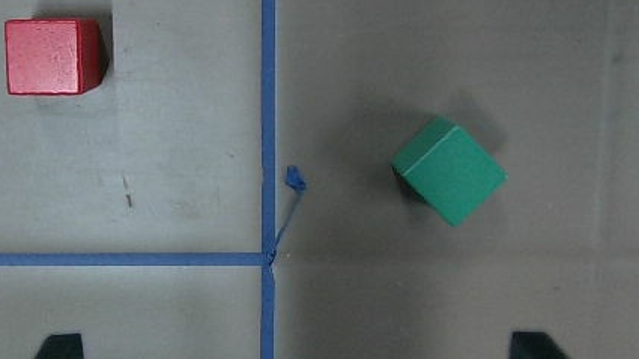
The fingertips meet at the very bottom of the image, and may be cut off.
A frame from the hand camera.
Prompt: Which direction, left or right, aligns the end effector with the red block?
Response: Compared with the jaws, the red block is off to the left.

Prompt: Depth estimate for the red block, please. Answer in cm.
Response: The camera depth at the red block is 44cm.

